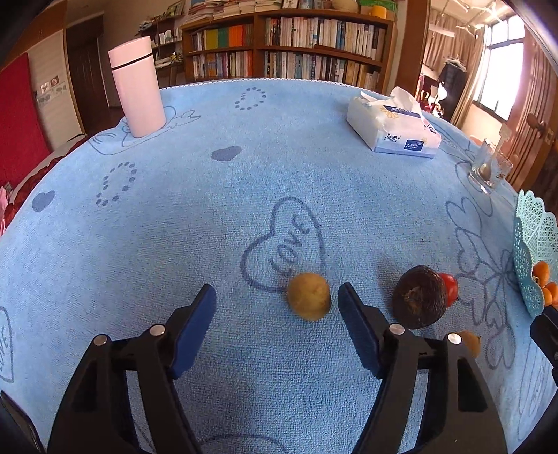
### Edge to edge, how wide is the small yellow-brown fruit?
2.5 cm

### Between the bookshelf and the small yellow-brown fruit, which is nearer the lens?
the small yellow-brown fruit

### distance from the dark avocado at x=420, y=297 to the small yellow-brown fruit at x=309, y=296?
7.1 cm

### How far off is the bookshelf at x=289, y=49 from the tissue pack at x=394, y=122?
119.8 cm

